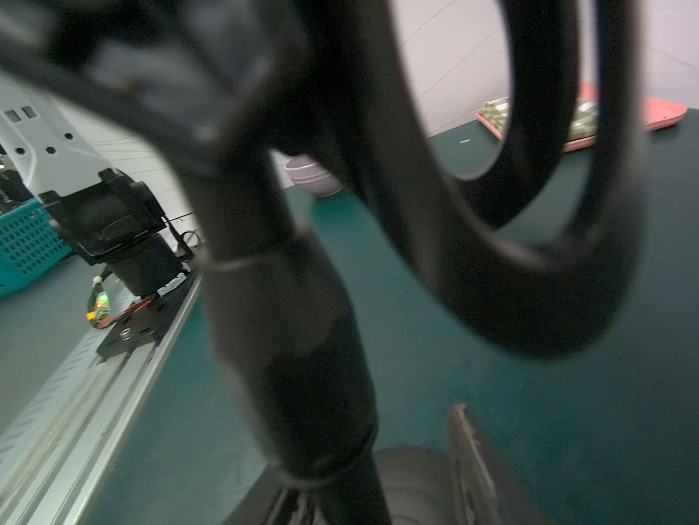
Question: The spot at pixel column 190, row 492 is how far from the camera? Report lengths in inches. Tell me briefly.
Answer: Roughly 7.8 inches.

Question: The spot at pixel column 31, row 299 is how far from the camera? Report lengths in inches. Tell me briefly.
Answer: Roughly 22.1 inches.

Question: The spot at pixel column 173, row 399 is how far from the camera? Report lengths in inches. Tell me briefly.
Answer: Roughly 10.6 inches.

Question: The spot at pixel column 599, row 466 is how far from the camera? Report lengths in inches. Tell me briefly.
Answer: Roughly 5.3 inches.

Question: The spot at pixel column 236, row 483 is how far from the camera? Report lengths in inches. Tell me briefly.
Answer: Roughly 7.6 inches.

